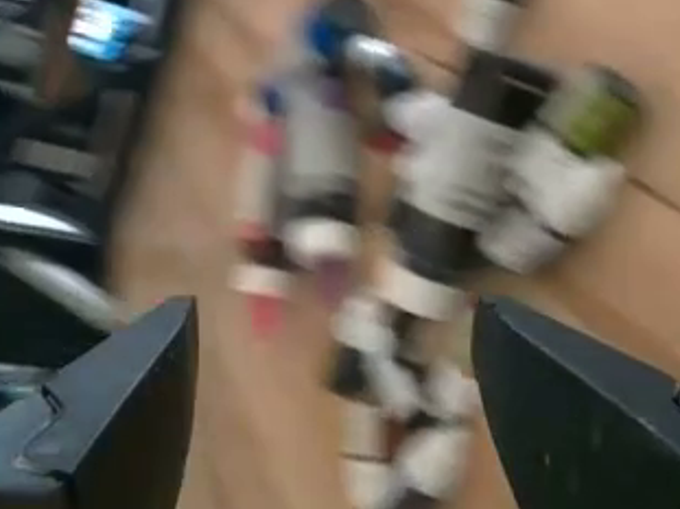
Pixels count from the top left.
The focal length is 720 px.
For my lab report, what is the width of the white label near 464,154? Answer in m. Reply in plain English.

The white label near 464,154 is approximately 0.031m in width.

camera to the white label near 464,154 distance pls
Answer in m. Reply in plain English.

The distance between the lens and the white label near 464,154 is 0.239m.

